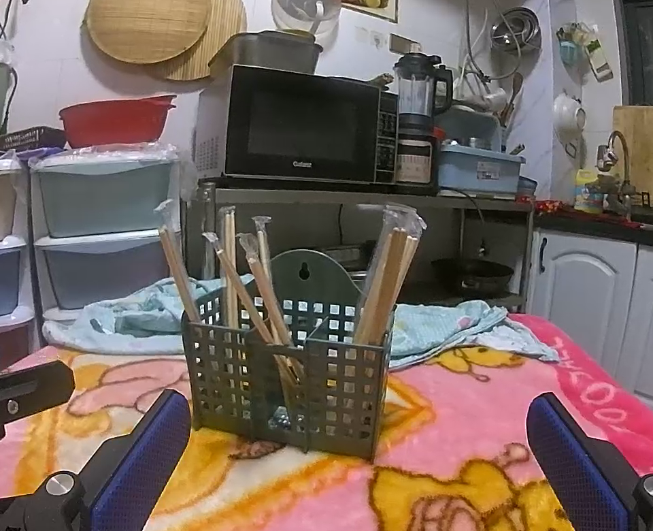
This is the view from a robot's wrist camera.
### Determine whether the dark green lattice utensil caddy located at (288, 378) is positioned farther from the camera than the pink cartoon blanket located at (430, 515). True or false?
True

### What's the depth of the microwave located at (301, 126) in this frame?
Approximately 94.4 cm

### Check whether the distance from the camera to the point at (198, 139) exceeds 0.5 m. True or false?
True

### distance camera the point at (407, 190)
Approximately 115.8 cm

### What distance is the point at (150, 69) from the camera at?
Approximately 105.7 cm

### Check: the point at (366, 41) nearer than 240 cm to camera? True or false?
True

